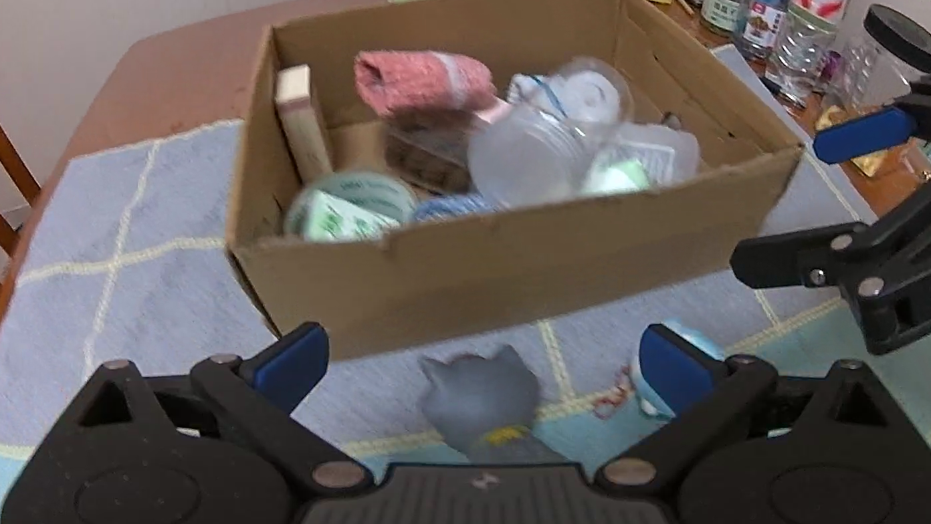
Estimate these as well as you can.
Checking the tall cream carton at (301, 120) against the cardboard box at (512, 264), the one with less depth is the cardboard box.
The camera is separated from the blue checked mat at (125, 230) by 31.5 centimetres.
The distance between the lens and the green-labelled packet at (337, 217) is 27.1 centimetres.
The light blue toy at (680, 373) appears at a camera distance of 10.8 centimetres.
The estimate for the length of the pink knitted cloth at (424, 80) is 9.5 centimetres.
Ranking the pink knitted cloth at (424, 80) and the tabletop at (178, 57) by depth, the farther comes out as the tabletop.
